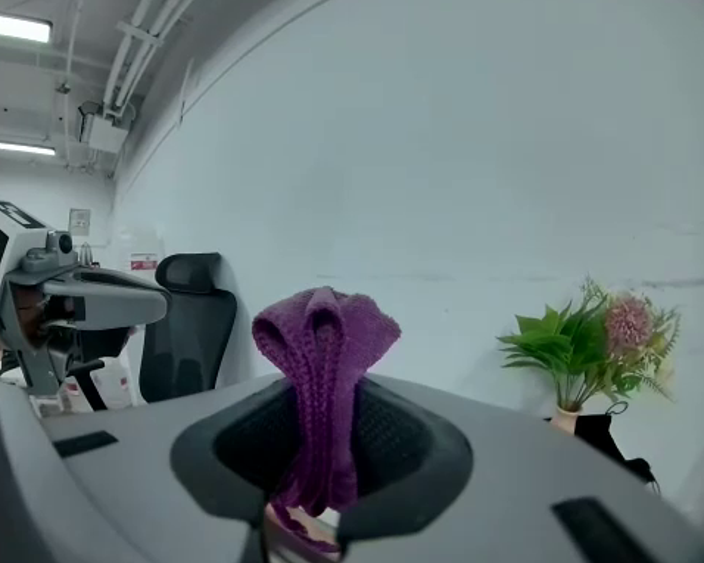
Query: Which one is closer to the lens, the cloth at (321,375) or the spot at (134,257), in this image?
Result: the cloth at (321,375)
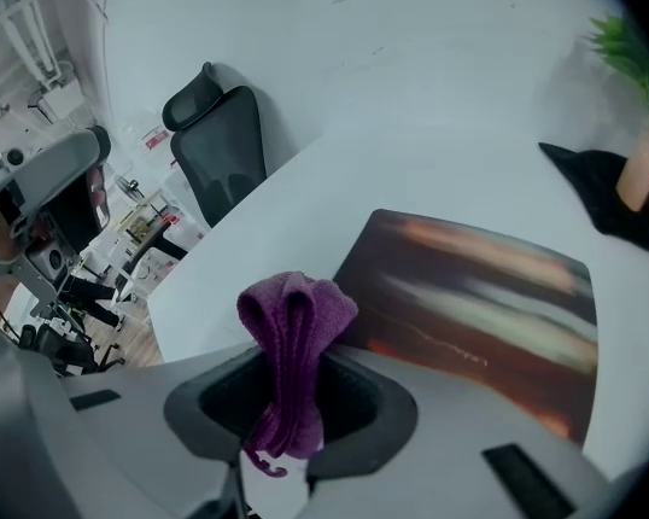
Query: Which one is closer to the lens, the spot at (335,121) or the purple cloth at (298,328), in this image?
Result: the purple cloth at (298,328)
